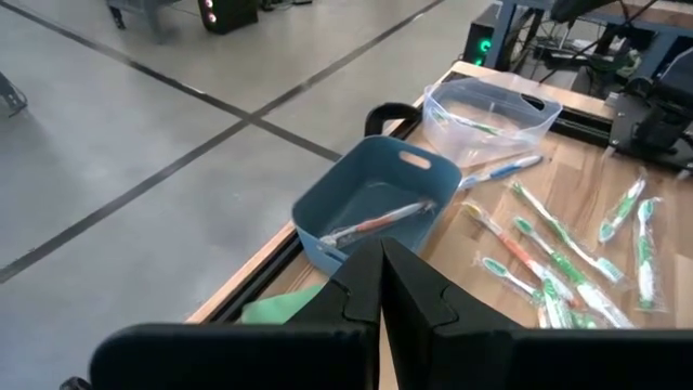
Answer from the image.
Point (435, 29) appears at a camera distance of three hundred twenty-nine centimetres.
Depth comparison of point (83, 133) and point (129, 65): the farther is point (129, 65).
The distance from the camera to point (271, 205) is one hundred sixty-five centimetres.
The z-distance from the camera to point (43, 303) is one hundred twenty-seven centimetres.
Point (603, 174) lies at roughly fifty-six centimetres from the camera.
Point (131, 160) appears at a camera distance of one hundred eighty-five centimetres.
